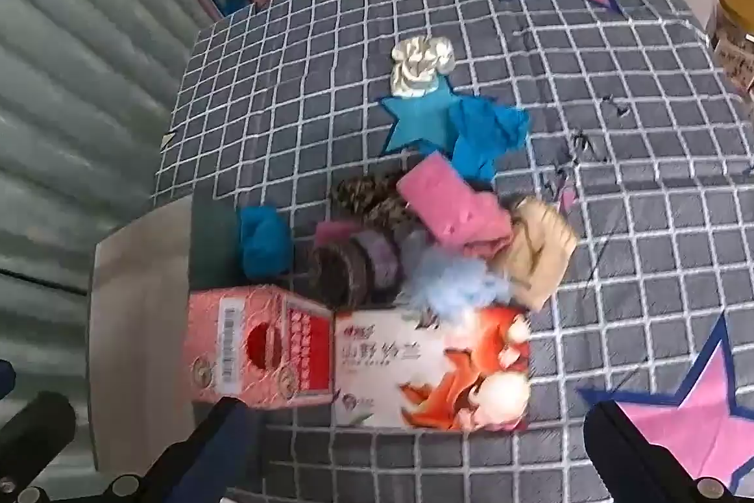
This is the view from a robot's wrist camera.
**Question:** If you spun the picture half a turn, which of the pink sponge or the blue star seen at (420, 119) would sit lower in the frame?
**Answer:** the blue star

**Question:** A scan reads the image's pixels row by row starting from the bottom. Which does it reach first, the pink sponge or the blue star?
**Answer:** the pink sponge

